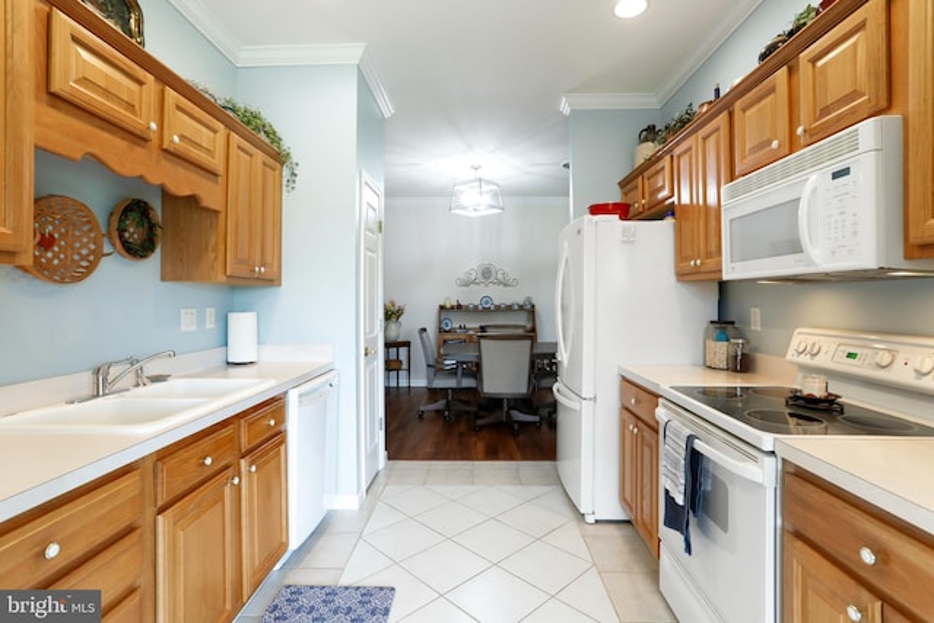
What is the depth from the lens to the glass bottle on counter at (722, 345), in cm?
222.9
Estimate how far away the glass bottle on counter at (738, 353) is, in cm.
214.1
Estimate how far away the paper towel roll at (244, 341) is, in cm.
239.3
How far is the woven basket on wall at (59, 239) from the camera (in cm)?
152.2
